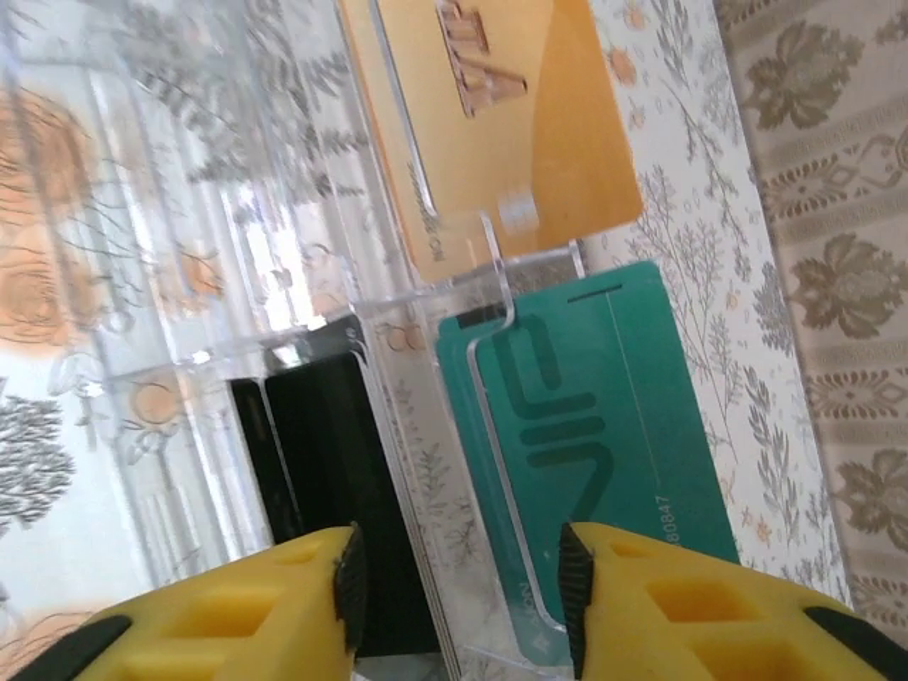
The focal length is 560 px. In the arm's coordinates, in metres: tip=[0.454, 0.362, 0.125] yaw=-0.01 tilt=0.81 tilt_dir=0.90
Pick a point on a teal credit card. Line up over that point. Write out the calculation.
Teal credit card: pixel (596, 454)
Where the gripper would land: (382, 526)
Error right in the image ~ 0.038 m
Error up in the image ~ 0.015 m
Image right, in the arm's axes = (cos(yaw), sin(yaw)) = (cos(-0.01), sin(-0.01)) = (1.000, -0.010)
Image up, in the arm's axes = (-sin(yaw), cos(yaw)) = (0.010, 1.000)
Move = error right * image right + error up * image up = 0.038 * (1.000, -0.010) + 0.015 * (0.010, 1.000) = (0.038, 0.015) m
Target = tip + move = (0.454, 0.362) + (0.038, 0.015) = (0.492, 0.377) m
Distance to move = sqrt(0.038**2 + 0.015**2) = 0.041 m
Lined up already (within 0.02 m)? 0.041 >= 0.02, so no
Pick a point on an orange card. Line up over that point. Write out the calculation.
Orange card: pixel (497, 115)
Where the gripper would land: (382, 526)
Error right in the image ~ 0.015 m
Error up in the image ~ 0.089 m
Image right, in the arm's axes = (cos(yaw), sin(yaw)) = (cos(-0.01), sin(-0.01)) = (1.000, -0.010)
Image up, in the arm's axes = (-sin(yaw), cos(yaw)) = (0.010, 1.000)
Move = error right * image right + error up * image up = 0.015 * (1.000, -0.010) + 0.089 * (0.010, 1.000) = (0.016, 0.089) m
Target = tip + move = (0.454, 0.362) + (0.016, 0.089) = (0.470, 0.451) m
Distance to move = sqrt(0.016**2 + 0.089**2) = 0.090 m
Lined up already (within 0.02 m)? 0.090 >= 0.02, so no
